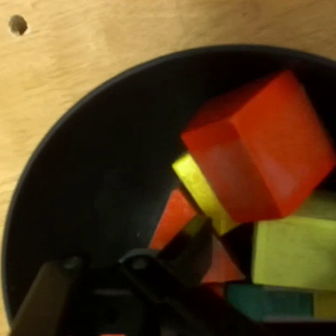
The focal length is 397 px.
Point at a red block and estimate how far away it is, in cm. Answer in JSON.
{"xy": [265, 146], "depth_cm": 12.5}
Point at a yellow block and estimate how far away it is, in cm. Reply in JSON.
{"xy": [303, 251], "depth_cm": 14.5}
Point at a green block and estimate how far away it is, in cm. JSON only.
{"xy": [270, 302], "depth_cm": 15.8}
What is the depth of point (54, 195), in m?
0.16
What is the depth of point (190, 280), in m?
0.14
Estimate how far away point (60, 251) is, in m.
0.17
